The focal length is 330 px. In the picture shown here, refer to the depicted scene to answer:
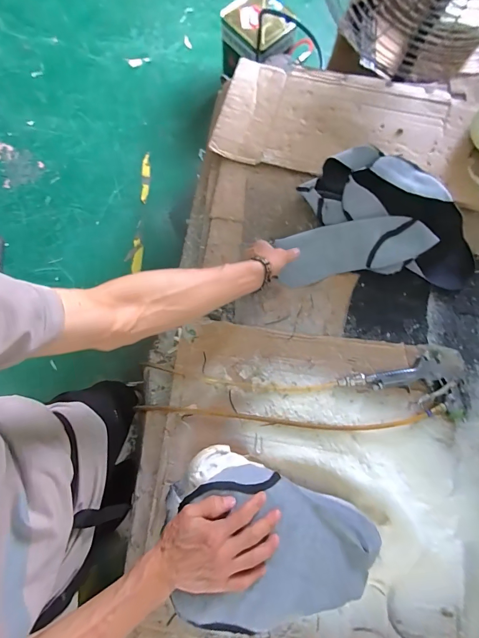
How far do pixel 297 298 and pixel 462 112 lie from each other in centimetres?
56.0

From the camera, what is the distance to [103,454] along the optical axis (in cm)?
53.0

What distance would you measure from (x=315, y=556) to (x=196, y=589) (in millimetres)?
175

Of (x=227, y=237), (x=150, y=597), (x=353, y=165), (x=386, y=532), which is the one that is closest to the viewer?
(x=150, y=597)

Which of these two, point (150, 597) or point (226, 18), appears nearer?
point (150, 597)

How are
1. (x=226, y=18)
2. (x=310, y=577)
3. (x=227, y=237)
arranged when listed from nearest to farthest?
(x=310, y=577) < (x=227, y=237) < (x=226, y=18)

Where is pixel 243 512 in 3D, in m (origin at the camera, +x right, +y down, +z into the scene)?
(0.005, 0.264, 0.452)

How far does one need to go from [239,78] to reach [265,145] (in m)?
0.18

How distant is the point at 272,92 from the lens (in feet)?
2.51

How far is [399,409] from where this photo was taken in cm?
64.0

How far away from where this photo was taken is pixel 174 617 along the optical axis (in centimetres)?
56.6

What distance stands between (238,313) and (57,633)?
1.705 ft

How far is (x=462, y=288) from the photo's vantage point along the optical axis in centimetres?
68.0

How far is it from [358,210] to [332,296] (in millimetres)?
176

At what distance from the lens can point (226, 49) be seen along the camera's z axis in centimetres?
139.9

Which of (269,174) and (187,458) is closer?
(187,458)

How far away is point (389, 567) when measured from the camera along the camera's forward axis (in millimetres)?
574

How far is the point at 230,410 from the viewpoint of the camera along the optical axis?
0.63 m

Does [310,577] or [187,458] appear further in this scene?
[187,458]

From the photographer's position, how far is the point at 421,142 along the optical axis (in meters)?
0.71

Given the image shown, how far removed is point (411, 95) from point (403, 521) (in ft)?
2.90

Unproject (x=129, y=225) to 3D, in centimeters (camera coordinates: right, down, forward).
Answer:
(-51.1, -43.5, 154.7)

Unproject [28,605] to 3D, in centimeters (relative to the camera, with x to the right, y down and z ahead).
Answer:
(-22.8, 30.9, 35.7)
